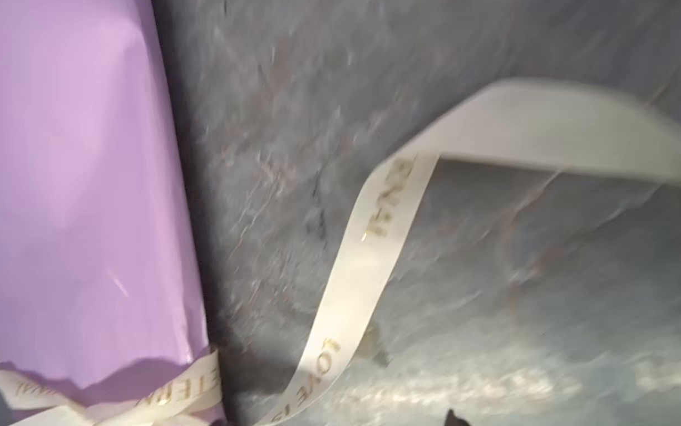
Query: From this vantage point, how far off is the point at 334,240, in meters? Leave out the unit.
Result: 0.176
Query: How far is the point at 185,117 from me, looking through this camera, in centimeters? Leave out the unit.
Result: 20.8
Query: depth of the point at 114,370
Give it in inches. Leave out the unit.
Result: 8.5
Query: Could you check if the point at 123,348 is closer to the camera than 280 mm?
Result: Yes
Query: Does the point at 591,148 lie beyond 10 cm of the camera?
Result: Yes
